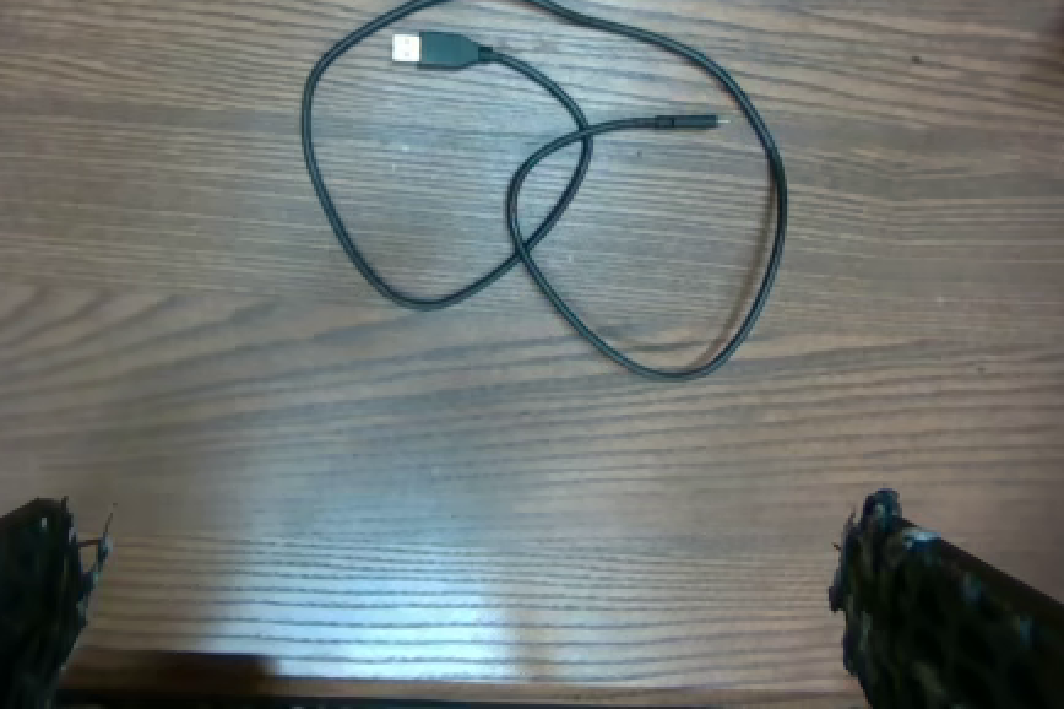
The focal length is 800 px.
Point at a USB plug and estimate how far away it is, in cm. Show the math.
Position in the image: (440, 50)
Edges: (393, 51), (494, 51)
Span in the image = 494 - 393 = 101 px
Physical span ≈ 4.8 cm
Depth = focal length · physical span / span in the image = 800 · 4.8 / 101 = 38.0 cm
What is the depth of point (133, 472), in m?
0.40
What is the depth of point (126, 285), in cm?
38.8
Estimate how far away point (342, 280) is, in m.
0.39
